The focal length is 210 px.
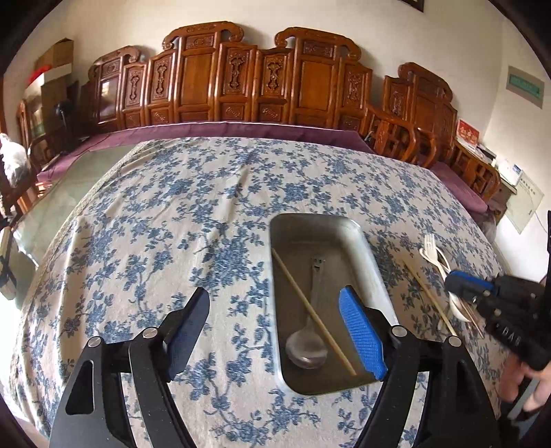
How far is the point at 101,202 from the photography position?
13.15 inches

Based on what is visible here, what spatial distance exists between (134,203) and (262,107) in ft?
3.308

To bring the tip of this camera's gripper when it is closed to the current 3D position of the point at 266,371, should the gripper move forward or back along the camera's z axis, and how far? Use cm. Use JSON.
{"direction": "forward", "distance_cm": 5.0}

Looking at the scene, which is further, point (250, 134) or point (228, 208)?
point (250, 134)

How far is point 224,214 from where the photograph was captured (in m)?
0.337

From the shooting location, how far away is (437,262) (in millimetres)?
280

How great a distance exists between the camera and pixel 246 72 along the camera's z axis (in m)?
0.944

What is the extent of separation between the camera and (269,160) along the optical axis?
0.488m

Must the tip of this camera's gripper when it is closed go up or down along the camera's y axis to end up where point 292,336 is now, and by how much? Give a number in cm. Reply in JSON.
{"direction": "down", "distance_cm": 7.0}

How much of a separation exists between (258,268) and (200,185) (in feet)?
0.729

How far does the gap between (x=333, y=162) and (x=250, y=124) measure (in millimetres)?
696

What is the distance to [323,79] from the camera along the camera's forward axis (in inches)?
38.11

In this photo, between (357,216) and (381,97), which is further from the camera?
(381,97)

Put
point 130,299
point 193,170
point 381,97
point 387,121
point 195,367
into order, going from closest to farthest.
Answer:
point 195,367 < point 130,299 < point 193,170 < point 387,121 < point 381,97

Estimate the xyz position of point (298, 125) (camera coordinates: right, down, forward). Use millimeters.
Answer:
(139, -636, 1121)

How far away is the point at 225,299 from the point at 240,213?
15.4 cm

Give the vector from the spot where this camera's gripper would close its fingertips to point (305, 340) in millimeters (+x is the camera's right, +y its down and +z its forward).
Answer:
(30, 70, 61)

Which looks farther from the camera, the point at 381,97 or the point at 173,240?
the point at 381,97

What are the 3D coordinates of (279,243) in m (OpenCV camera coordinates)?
(0.006, 0.012, 0.290)

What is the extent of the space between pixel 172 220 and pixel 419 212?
0.515m

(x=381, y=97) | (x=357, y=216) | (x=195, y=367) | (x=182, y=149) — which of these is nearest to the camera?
(x=195, y=367)

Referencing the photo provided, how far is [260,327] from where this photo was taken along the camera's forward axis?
8.47 inches

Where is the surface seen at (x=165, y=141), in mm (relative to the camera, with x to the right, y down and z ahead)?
(-343, -292, 551)

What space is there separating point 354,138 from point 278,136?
1.501 feet

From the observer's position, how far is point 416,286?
26.7 centimetres

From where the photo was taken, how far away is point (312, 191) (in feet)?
1.346

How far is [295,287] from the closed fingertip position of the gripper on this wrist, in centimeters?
12.6
